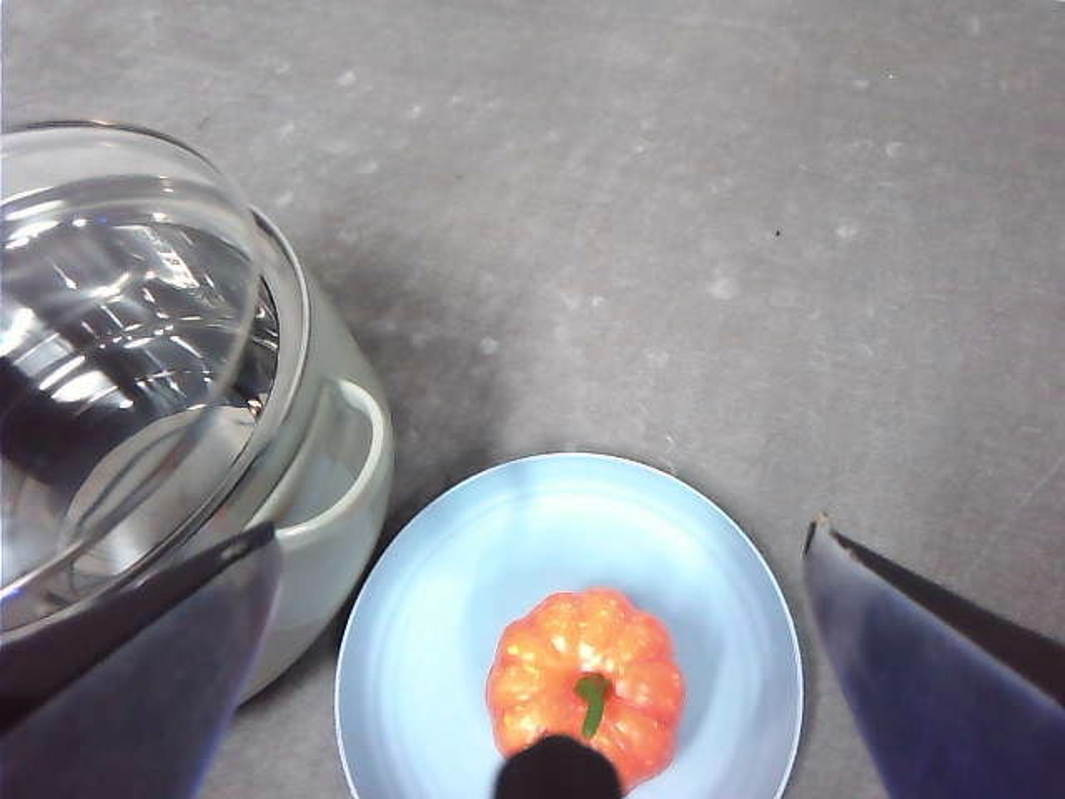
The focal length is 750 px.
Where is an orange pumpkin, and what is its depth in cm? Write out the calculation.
Location: (586, 669)
Edge pixels: (495, 653), (680, 708)
Size in the image = √((680 − 495)² + (708 − 653)²) = 193 px
Physical size ≈ 7.4 cm
Depth = focal length × physical size / size in the image = 750 × 7.4 / 193 = 28.8 cm
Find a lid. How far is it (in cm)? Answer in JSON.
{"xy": [138, 323], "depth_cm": 39.0}
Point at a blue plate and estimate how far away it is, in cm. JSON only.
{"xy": [530, 528], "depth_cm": 38.0}
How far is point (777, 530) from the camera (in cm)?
37.0
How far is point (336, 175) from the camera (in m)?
0.55
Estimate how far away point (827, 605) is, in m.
0.12
